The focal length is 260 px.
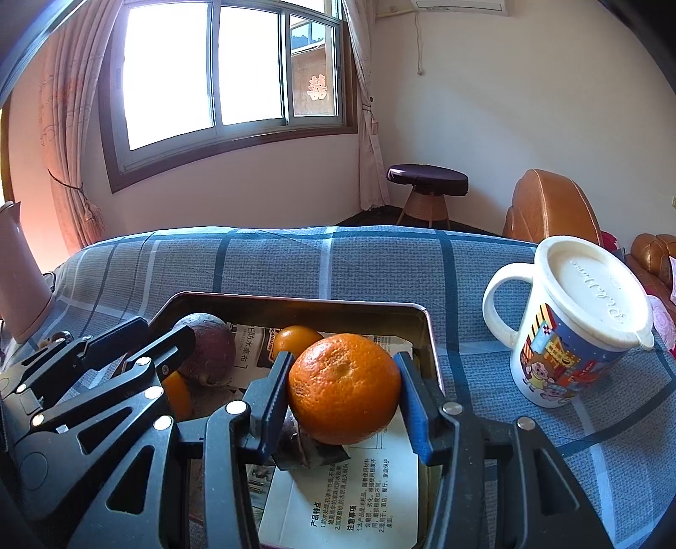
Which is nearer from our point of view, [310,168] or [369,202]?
[310,168]

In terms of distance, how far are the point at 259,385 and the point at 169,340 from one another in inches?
2.76

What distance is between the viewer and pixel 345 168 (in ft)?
6.39

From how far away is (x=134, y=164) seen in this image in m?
0.79

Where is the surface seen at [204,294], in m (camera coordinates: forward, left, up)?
(0.185, 0.108, -0.003)

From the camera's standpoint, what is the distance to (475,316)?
7.65 inches

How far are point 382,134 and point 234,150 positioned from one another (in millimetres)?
1468

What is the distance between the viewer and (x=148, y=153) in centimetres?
83.1

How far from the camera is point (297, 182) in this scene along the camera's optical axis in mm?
1623

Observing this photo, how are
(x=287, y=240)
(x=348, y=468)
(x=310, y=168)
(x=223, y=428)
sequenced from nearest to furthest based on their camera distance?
(x=223, y=428) < (x=348, y=468) < (x=287, y=240) < (x=310, y=168)

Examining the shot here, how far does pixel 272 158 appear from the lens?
138.7 cm

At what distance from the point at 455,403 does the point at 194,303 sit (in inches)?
7.88

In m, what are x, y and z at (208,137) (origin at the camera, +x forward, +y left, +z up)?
(1.051, 0.691, 0.800)

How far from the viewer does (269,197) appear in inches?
58.40

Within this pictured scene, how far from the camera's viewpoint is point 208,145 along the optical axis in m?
1.03

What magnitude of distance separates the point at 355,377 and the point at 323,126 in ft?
6.44

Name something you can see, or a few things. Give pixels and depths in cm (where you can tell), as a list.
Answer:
- lidded cartoon mug (579,321)
- large orange (344,389): 8.7 cm
